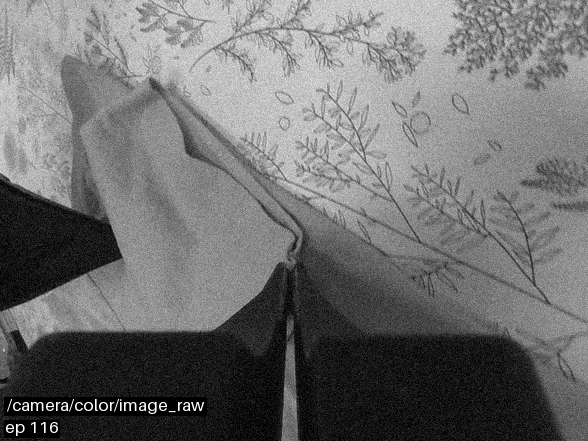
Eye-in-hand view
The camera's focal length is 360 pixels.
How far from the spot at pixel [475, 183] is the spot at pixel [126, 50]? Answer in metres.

The distance from the spot at pixel [126, 50] to the spot at pixel [475, 183] is 0.23 metres.

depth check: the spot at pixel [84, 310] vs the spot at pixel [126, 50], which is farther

Out of the spot at pixel [84, 310] and the spot at pixel [126, 50], the one further from the camera is the spot at pixel [84, 310].

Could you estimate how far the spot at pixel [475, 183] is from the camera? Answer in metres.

The distance between the lens and the spot at pixel [475, 183] is 0.12 metres.

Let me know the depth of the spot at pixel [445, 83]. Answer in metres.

The camera depth at the spot at pixel [445, 83] is 0.12 metres.

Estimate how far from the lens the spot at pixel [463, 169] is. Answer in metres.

Looking through the camera, the spot at pixel [463, 169] is about 0.12 metres away.

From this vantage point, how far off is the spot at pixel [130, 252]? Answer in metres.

Along the camera's viewing axis, the spot at pixel [130, 252] is 0.22 metres out.

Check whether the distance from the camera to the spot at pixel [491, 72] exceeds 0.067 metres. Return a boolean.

True

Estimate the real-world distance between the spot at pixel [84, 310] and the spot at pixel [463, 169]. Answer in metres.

The straight-line distance between the spot at pixel [84, 310] and the spot at pixel [463, 169] is 0.31 metres.

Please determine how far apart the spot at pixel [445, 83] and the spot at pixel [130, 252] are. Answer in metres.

Between the spot at pixel [445, 83] and the spot at pixel [130, 252], the distance is 0.19 metres.

